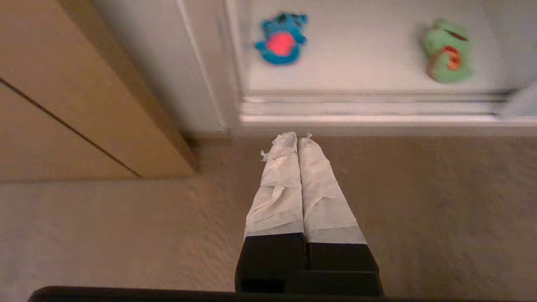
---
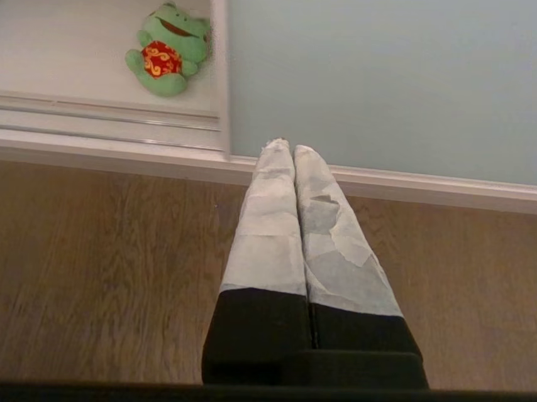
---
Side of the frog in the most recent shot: left.
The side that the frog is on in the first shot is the right.
